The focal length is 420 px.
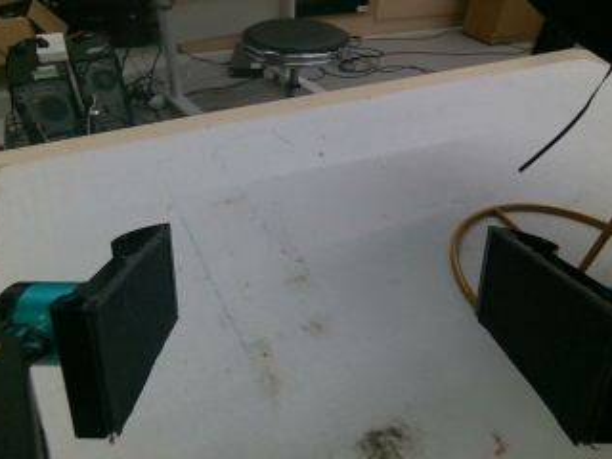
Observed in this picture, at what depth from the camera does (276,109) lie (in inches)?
19.05

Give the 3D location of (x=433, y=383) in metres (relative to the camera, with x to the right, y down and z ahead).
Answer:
(0.068, 0.083, 0.227)

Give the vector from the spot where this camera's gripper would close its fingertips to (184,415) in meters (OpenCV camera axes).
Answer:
(-0.066, 0.087, 0.092)

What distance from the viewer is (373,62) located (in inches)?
95.40

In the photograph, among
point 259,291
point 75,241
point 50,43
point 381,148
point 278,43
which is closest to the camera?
point 259,291

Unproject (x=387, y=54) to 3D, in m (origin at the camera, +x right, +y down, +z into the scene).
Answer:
(0.483, -1.046, 2.498)

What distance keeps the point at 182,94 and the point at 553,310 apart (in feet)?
6.495

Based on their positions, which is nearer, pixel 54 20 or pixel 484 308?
pixel 484 308

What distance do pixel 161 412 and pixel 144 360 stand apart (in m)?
0.151

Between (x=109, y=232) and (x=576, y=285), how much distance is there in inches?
11.92

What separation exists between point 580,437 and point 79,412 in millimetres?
83

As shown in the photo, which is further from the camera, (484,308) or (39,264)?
(39,264)

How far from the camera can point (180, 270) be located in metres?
0.279

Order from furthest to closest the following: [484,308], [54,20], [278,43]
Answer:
[54,20], [278,43], [484,308]

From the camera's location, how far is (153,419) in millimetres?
203

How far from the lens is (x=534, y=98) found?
0.521m

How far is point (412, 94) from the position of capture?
0.515m

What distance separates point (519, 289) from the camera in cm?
8.6

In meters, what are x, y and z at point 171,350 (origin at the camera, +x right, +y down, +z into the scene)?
(-0.077, 0.069, 0.233)

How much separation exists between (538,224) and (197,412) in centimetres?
28.4

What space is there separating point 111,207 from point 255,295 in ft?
0.493

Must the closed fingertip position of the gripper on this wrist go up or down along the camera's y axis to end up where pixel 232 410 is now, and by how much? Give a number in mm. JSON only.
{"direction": "down", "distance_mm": 85}

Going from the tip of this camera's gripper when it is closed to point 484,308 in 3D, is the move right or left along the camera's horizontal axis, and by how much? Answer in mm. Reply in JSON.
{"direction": "right", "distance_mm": 38}

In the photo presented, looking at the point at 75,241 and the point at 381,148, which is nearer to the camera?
the point at 75,241

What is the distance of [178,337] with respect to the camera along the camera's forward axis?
0.239 metres

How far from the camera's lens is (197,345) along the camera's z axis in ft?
0.776

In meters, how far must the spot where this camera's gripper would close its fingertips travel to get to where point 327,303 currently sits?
0.156
